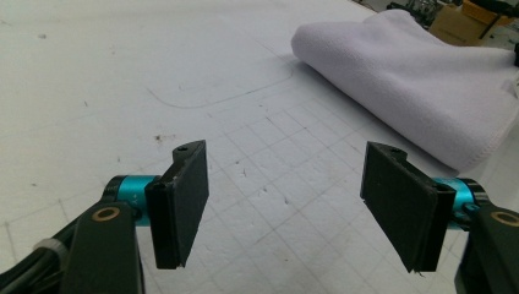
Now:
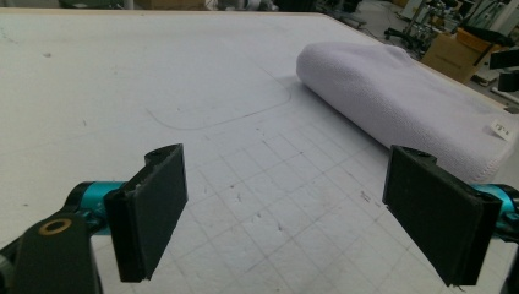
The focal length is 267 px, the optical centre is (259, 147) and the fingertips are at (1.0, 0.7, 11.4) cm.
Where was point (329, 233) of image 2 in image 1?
[336, 205]
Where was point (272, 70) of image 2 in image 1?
[273, 46]
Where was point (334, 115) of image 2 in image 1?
[337, 91]
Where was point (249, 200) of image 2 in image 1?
[254, 175]
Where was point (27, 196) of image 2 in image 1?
[34, 176]
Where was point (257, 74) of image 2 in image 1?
[258, 50]
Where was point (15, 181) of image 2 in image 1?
[21, 162]
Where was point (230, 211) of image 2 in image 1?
[236, 186]
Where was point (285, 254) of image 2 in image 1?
[292, 226]
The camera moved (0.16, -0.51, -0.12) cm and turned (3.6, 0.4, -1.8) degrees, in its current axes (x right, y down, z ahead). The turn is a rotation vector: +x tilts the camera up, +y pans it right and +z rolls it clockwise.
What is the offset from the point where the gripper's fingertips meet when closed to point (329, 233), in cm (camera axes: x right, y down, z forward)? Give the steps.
Same point in image 1: (336, 205)
Lens distortion: small
Without the rotation = (336, 205) rotated by (-3.6, -0.4, 1.8) degrees = (333, 225)
Disparity in y = 225 - 233 = -8 px, too small to triangulate
Depth by eye ≈ 16.1 cm
Right of the camera = (x - centre x) × depth / focal length = (329 - 259) × 16.1 / 267 = 4.2 cm
Down from the camera = (y - centre y) × depth / focal length = (233 - 147) × 16.1 / 267 = 5.2 cm
Offset = (right, down, depth) - fingertips = (4.2, 5.2, 16.1) - (1.0, 0.7, 11.4) = (3.2, 4.5, 4.7) cm
Would closing now pinch that exact spot? no
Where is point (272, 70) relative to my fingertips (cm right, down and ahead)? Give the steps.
Same point in image 1: (273, 46)
Lens distortion: small
Without the rotation = (273, 46) rotated by (-3.6, -0.4, 1.8) degrees = (274, 65)
Disparity in y = 65 - 70 = -5 px, too small to triangulate
Depth by eye ≈ 31.1 cm
Right of the camera = (x - centre x) × depth / focal length = (272 - 259) × 31.1 / 267 = 1.5 cm
Down from the camera = (y - centre y) × depth / focal length = (70 - 147) × 31.1 / 267 = -9.0 cm
Offset = (right, down, depth) - fingertips = (1.5, -9.0, 31.1) - (1.0, 0.7, 11.4) = (0.5, -9.7, 19.7) cm
Would closing now pinch that exact spot? no
